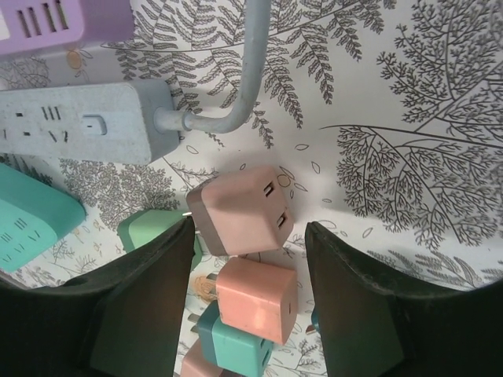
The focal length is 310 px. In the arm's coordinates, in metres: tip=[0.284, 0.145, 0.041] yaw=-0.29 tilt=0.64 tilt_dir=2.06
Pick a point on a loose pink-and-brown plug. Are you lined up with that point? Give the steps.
Loose pink-and-brown plug: at (240, 211)
Where the gripper would land if it went straight down: (251, 224)
Offset right in the image ≈ -0.006 m
Offset up in the image ≈ 0.006 m
Image right, in the arm's axes = (cos(yaw), sin(yaw)) = (cos(-0.29), sin(-0.29)) = (0.958, -0.286)
Image up, in the arm's axes = (-sin(yaw), cos(yaw)) = (0.286, 0.958)
Move = offset right × image right + offset up × image up = -0.006 × (0.958, -0.286) + 0.006 × (0.286, 0.958) = (-0.004, 0.007) m
Target = tip + move = (0.284, 0.145) + (-0.004, 0.007) = (0.280, 0.152) m
Distance to move = √((-0.004)² + 0.007²) = 0.008 m
Lined up (within 0.02 m)? 0.008 < 0.02, so yes
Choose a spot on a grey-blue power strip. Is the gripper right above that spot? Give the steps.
Grey-blue power strip: at (82, 119)
Where the gripper would land if it went straight down: (251, 224)
Offset right in the image ≈ -0.102 m
Offset up in the image ≈ 0.042 m
Image right, in the arm's axes = (cos(yaw), sin(yaw)) = (cos(-0.29), sin(-0.29)) = (0.958, -0.286)
Image up, in the arm's axes = (-sin(yaw), cos(yaw)) = (0.286, 0.958)
Move = offset right × image right + offset up × image up = -0.102 × (0.958, -0.286) + 0.042 × (0.286, 0.958) = (-0.086, 0.069) m
Target = tip + move = (0.284, 0.145) + (-0.086, 0.069) = (0.198, 0.214) m
Distance to move = √((-0.086)² + 0.069²) = 0.110 m
Lined up (within 0.02 m)? 0.110 ≥ 0.02, so no
